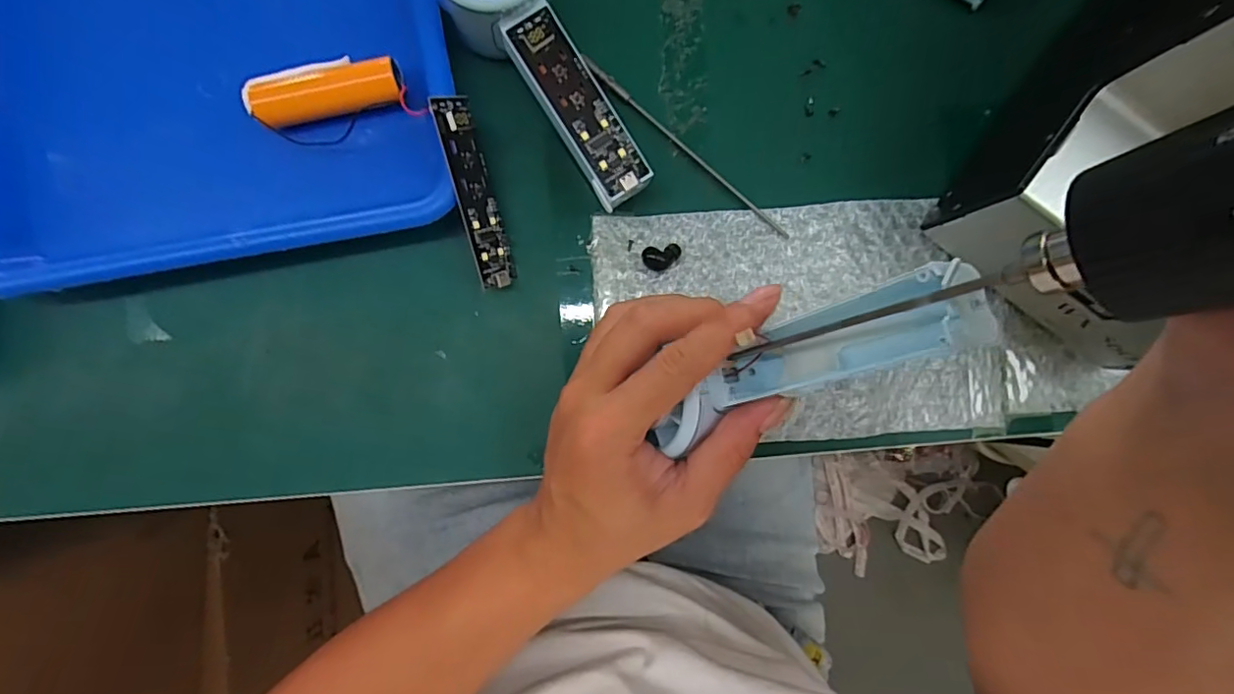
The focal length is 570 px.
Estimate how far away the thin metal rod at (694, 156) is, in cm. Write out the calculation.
Edges: (582, 58), (788, 238)
Real span ~ 14.7 cm
Span in the image = sqrt((788 - 582)**2 + (238 - 58)**2) = 274 px
Distance = focal length * real span / span in the image = 570 * 14.7 / 274 = 30.6 cm
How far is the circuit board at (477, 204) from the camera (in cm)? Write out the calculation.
Edges: (445, 96), (503, 288)
Real span ~ 9.9 cm
Span in the image = sqrt((503 - 445)**2 + (288 - 96)**2) = 201 px
Distance = focal length * real span / span in the image = 570 * 9.9 / 201 = 28.1 cm
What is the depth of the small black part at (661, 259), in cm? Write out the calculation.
Edges: (641, 259), (682, 253)
Real span ~ 2.2 cm
Span in the image = sqrt((682 - 641)**2 + (259 - 253)**2) = 41 px
Distance = focal length * real span / span in the image = 570 * 2.2 / 41 = 30.6 cm
